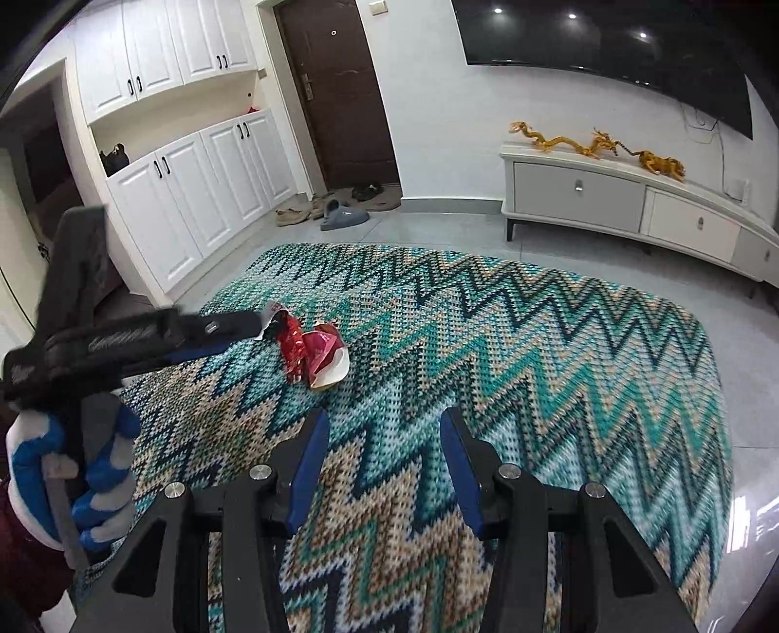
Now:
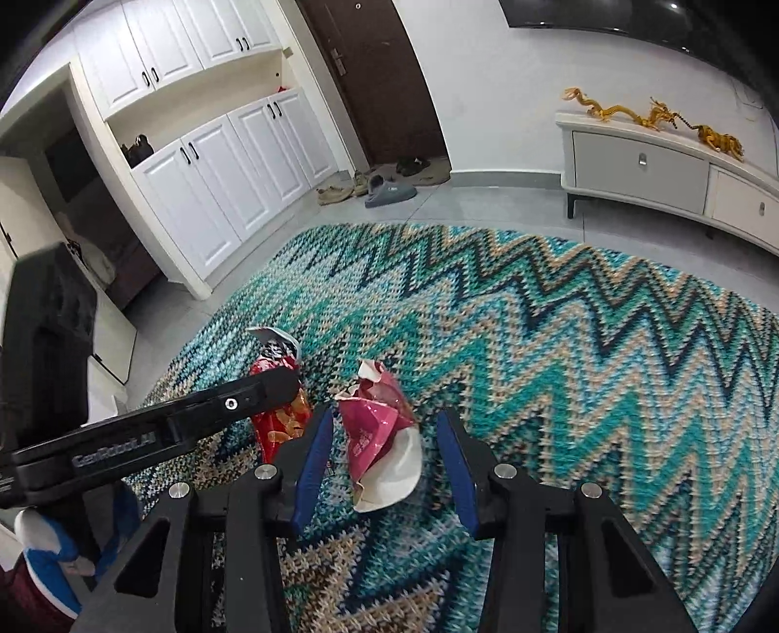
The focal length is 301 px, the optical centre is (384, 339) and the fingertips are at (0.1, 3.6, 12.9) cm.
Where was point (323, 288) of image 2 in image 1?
[311, 293]
